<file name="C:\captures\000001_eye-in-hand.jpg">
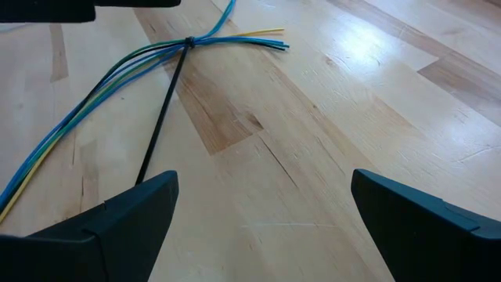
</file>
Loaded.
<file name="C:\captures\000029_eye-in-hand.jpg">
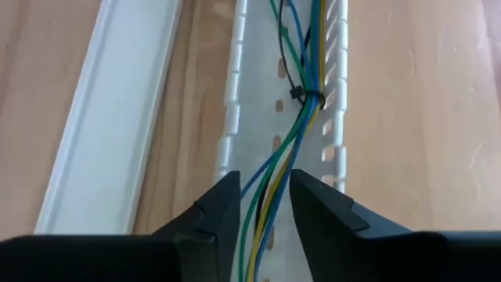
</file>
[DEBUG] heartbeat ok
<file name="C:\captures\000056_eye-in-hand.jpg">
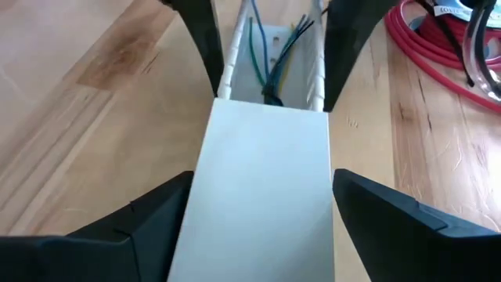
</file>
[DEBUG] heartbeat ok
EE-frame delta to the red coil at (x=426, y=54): 0.131 m to the right / 0.050 m up / 0.118 m forward
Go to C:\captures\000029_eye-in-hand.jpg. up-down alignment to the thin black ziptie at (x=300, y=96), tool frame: 0.027 m up
